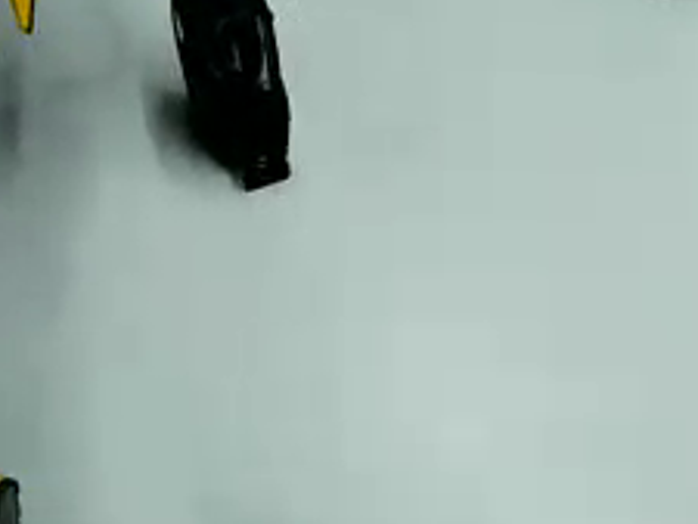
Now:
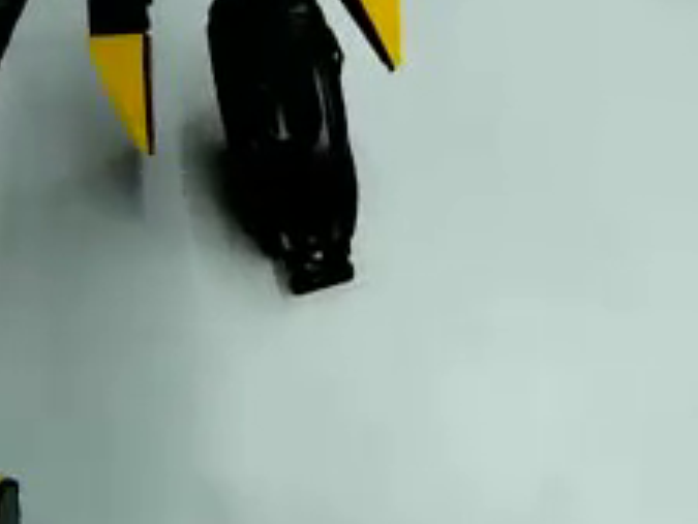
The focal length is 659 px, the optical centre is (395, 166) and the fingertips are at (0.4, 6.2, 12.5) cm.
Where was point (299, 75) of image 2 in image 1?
[247, 24]
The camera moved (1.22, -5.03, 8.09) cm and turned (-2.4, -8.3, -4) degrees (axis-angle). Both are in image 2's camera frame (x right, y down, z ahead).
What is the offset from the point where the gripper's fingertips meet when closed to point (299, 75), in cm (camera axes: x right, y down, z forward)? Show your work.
Same point in image 1: (247, 24)
Lens distortion: small
With the camera's turn undone = (247, 24) rotated by (2.4, 8.3, 4) degrees = (355, -9)
Shift in y = -9 - 75 = -84 px
Pixels from centre = -9 - 166 = -175 px
Depth = (focal length * move down - pixels from centre * move ahead) / shift = (659 * (-5.03) - (-175) * 8.09) / (-84) = (-3314.77 - (-1415.75)) / (-84) = -1899.02 / (-84) = 22.6 cm
Right of the camera = (x - centre x) * depth / focal length = (299 - 395) * 22.6 / 659 = -3.3 cm
Down from the camera = (y - centre y) * depth / focal length = (75 - 166) * 22.6 / 659 = -3.1 cm
From the fingertips = (right, down, depth) - fingertips = (-3.3, -3.1, 22.6) - (0.4, 6.2, 12.5) = (-3.7, -9.3, 10.1) cm
Between the fingers? no
